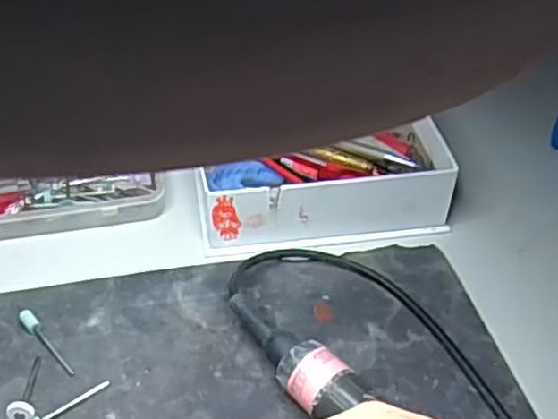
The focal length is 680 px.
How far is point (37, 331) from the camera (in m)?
0.344
